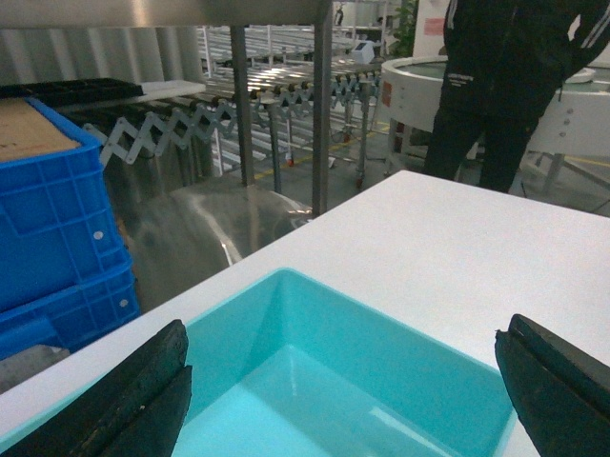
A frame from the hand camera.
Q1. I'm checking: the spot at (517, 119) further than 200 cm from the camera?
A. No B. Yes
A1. A.

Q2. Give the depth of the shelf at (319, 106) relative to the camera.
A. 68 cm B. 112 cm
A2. B.

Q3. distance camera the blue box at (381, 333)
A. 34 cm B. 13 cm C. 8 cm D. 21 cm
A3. A.

